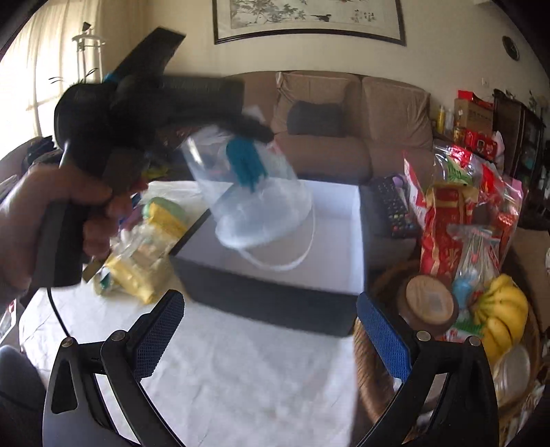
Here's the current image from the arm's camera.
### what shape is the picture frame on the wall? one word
rectangular

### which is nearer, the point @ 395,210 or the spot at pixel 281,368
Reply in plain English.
The spot at pixel 281,368 is the nearer one.

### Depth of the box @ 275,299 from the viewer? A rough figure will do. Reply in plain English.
About 265 mm from the camera.

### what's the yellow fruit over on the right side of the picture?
a bunch of bananas

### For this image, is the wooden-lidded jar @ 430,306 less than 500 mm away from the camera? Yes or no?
yes

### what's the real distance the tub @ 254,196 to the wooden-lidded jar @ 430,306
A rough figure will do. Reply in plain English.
245 mm

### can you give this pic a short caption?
handheld gripper in a living room

